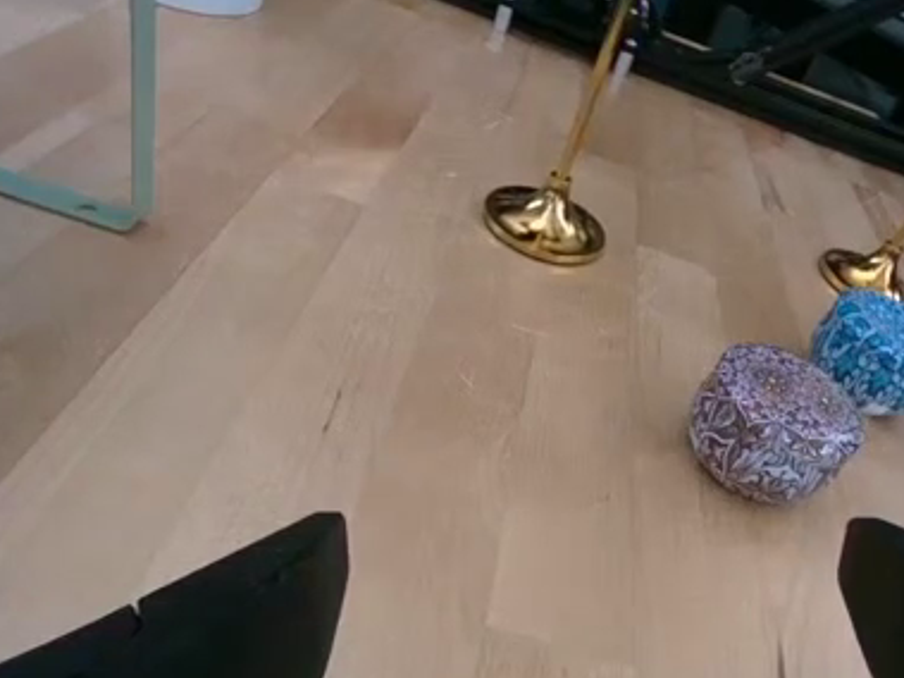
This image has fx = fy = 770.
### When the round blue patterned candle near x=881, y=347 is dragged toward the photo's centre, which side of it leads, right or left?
left

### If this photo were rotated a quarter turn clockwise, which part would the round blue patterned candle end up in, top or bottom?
bottom

